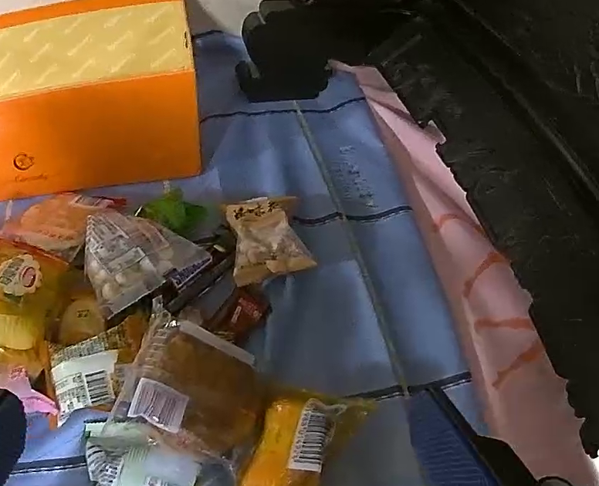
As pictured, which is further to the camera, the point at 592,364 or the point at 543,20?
the point at 543,20

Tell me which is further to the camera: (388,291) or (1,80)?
(1,80)

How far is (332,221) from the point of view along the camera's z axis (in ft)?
1.345

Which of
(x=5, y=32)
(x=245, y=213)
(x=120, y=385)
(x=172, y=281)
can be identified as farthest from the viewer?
(x=5, y=32)

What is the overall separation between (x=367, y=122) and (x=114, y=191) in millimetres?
274

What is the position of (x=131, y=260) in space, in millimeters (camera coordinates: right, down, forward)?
(-112, 12, 306)

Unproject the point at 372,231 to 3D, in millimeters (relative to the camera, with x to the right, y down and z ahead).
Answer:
(63, -10, 409)

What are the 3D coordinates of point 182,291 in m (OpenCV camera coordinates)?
(-0.080, 0.034, 0.318)

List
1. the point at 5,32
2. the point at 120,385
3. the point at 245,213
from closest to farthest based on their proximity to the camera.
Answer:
1. the point at 120,385
2. the point at 245,213
3. the point at 5,32

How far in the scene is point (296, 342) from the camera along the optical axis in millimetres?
333

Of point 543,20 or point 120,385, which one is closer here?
point 120,385

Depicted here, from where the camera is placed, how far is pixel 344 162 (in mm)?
463

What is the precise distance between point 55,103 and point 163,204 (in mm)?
120

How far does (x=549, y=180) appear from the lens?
326mm

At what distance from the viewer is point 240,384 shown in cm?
28.0

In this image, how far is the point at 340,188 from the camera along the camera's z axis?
438 millimetres

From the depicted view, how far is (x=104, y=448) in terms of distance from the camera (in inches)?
10.02

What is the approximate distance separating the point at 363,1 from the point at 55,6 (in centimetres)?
34.2

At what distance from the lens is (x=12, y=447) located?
0.086 meters

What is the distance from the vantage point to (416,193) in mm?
447

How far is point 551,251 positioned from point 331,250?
0.177 meters

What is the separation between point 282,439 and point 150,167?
0.866 feet

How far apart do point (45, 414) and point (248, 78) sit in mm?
394
